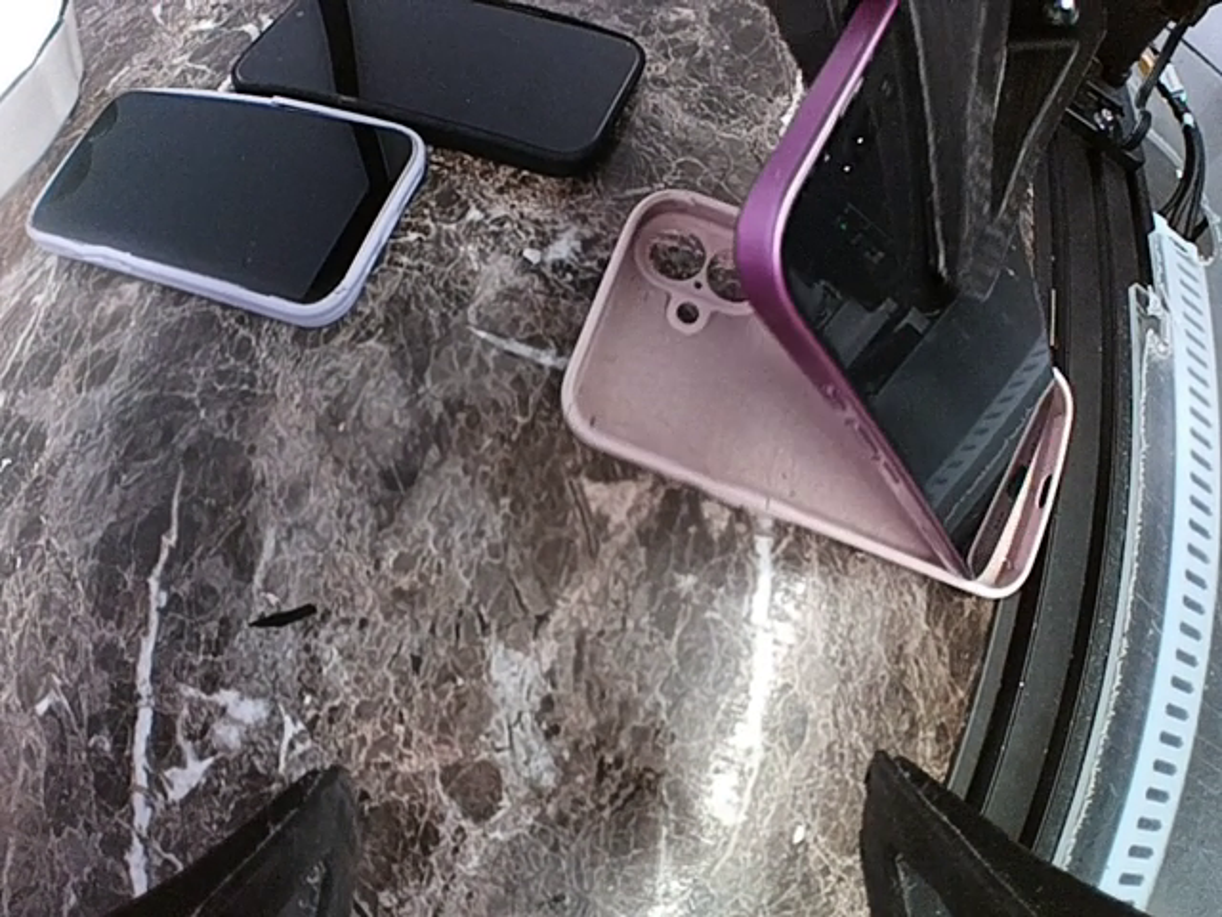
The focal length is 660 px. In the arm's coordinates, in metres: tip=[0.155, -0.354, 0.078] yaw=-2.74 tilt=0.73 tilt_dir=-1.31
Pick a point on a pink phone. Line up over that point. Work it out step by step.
Pink phone: pixel (940, 381)
Going straight down, the gripper lands at: (578, 753)
Gap right in the picture ≈ 0.064 m
Gap up in the picture ≈ 0.072 m
Picture right, in the arm's axes = (cos(yaw), sin(yaw)) = (cos(-2.74), sin(-2.74)) = (-0.920, -0.391)
Picture up, in the arm's axes = (-sin(yaw), cos(yaw)) = (0.391, -0.920)
Move = gap right × picture right + gap up × picture up = 0.064 × (-0.920, -0.391) + 0.072 × (0.391, -0.920) = (-0.031, -0.091) m
Goal = tip + move = (0.155, -0.354) + (-0.031, -0.091) = (0.124, -0.445) m
Distance to move = √((-0.031)² + (-0.091)²) = 0.096 m
Lined up before moving (within 0.02 m)? 0.096 ≥ 0.02, so no
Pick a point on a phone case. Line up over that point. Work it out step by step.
Phone case: pixel (680, 383)
Going straight down, the gripper lands at: (578, 753)
Gap right in the picture ≈ 0.030 m
Gap up in the picture ≈ 0.100 m
Picture right, in the arm's axes = (cos(yaw), sin(yaw)) = (cos(-2.74), sin(-2.74)) = (-0.920, -0.391)
Picture up, in the arm's axes = (-sin(yaw), cos(yaw)) = (0.391, -0.920)
Move = gap right × picture right + gap up × picture up = 0.030 × (-0.920, -0.391) + 0.100 × (0.391, -0.920) = (0.012, -0.104) m
Goal = tip + move = (0.155, -0.354) + (0.012, -0.104) = (0.167, -0.458) m
Distance to move = √(0.012² + (-0.104)²) = 0.105 m
Lined up before moving (within 0.02 m)? 0.105 ≥ 0.02, so no
